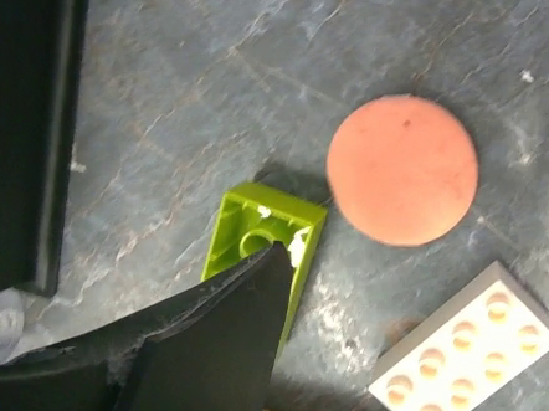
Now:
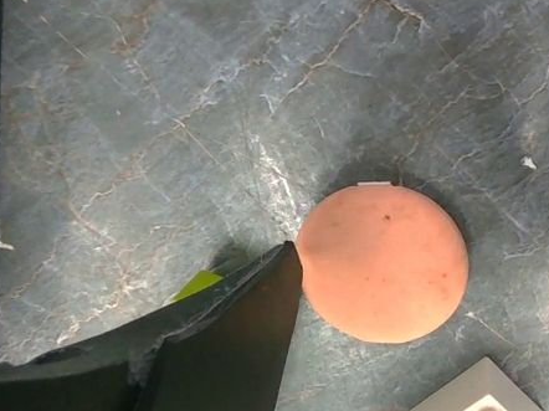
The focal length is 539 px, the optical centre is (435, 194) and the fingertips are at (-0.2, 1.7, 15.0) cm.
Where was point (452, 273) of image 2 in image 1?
[464, 173]
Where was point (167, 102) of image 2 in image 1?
[223, 32]
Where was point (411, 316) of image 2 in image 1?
[428, 216]
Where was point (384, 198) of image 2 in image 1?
[404, 107]
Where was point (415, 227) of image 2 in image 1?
[430, 135]
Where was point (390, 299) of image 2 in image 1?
[410, 200]
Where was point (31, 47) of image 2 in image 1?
out of view
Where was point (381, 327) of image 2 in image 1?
[402, 228]
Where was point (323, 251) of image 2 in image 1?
[351, 158]
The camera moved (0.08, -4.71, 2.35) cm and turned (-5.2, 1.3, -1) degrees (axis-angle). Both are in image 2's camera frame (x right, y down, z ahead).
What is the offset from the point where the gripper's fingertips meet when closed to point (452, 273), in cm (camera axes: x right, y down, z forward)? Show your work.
Match in image 1: (464, 173)
Lens distortion: small
Without the rotation = (464, 173) rotated by (5.2, -1.3, 1) degrees = (453, 124)
Parallax in y = 124 - 273 = -149 px
Pixels from centre = 124 - 194 = -70 px
Depth = (focal length * move down - pixels from centre * move ahead) / parallax = (539 * (-4.71) - (-70) * 2.35) / (-149) = (-2538.69 - (-164.5)) / (-149) = -2374.19 / (-149) = 15.9 cm
Right of the camera = (x - centre x) * depth / focal length = (452 - 435) * 15.9 / 539 = 0.5 cm
Down from the camera = (y - centre y) * depth / focal length = (273 - 194) * 15.9 / 539 = 2.3 cm
Offset = (right, down, depth) - fingertips = (0.5, 2.3, 15.9) - (-0.2, 1.7, 15.0) = (0.7, 0.6, 0.9) cm
Between the fingers? maybe
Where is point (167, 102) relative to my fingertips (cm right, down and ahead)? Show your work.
Match in image 1: (223, 32)
Lens distortion: small
Without the rotation = (223, 32) rotated by (5.2, -1.3, 1) degrees = (205, -29)
Parallax in y = -29 - 102 = -131 px
Pixels from centre = -29 - 194 = -223 px
Depth = (focal length * move down - pixels from centre * move ahead) / parallax = (539 * (-4.71) - (-223) * 2.35) / (-131) = (-2538.69 - (-524.05)) / (-131) = -2014.64 / (-131) = 15.4 cm
Right of the camera = (x - centre x) * depth / focal length = (167 - 435) * 15.4 / 539 = -7.7 cm
Down from the camera = (y - centre y) * depth / focal length = (102 - 194) * 15.4 / 539 = -2.6 cm
Offset = (right, down, depth) - fingertips = (-7.7, -2.6, 15.4) - (-0.2, 1.7, 15.0) = (-7.5, -4.3, 0.4) cm
Between the fingers? no
